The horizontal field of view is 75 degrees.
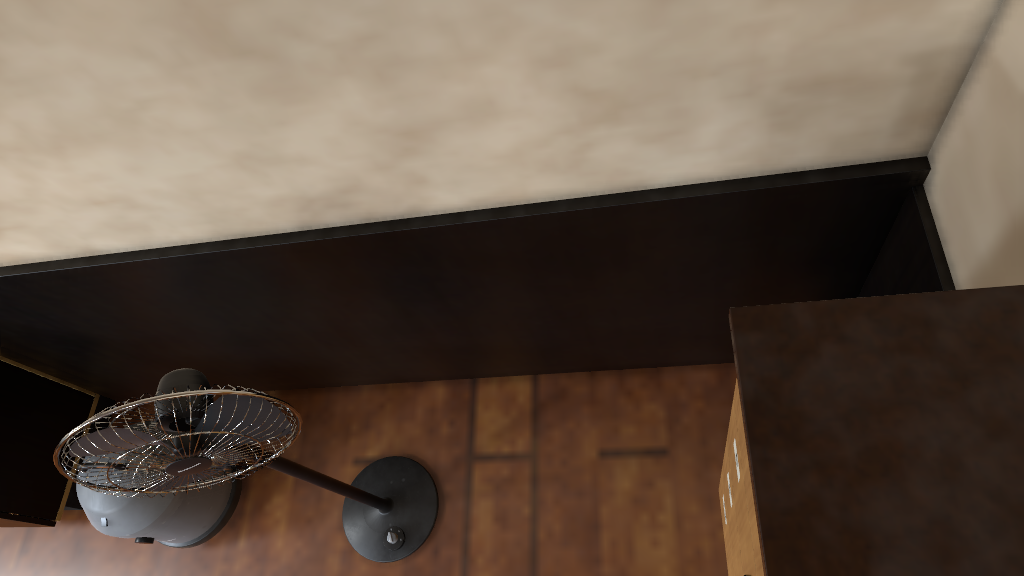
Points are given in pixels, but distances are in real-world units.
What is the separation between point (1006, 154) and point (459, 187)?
890mm

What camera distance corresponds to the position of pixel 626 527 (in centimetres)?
193.5

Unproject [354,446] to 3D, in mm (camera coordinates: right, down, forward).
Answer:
(-536, 540, 2258)

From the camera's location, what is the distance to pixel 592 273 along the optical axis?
156.9 centimetres

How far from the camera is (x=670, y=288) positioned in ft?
5.344

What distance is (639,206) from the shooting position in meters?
1.315

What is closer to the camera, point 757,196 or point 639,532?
point 757,196

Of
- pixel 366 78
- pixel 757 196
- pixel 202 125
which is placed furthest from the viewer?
pixel 757 196

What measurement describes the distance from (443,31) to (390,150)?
0.304 metres

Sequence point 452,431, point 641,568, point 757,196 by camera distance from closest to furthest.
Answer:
point 757,196, point 641,568, point 452,431

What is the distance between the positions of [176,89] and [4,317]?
49.58 inches

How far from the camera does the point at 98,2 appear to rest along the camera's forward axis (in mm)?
943

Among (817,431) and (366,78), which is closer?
(817,431)

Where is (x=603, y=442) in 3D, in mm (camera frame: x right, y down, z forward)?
(284, 480, 2061)

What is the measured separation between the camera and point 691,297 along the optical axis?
167.0 centimetres

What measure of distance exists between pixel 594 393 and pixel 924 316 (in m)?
1.469

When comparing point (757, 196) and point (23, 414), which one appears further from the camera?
point (23, 414)

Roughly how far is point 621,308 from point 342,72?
0.967 m

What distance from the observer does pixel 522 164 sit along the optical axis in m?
1.252

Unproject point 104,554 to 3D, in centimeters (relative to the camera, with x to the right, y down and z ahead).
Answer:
(-141.5, 92.5, 230.3)

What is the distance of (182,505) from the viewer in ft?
6.571

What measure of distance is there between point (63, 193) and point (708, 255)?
137.8 centimetres

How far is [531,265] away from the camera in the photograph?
1.541 m
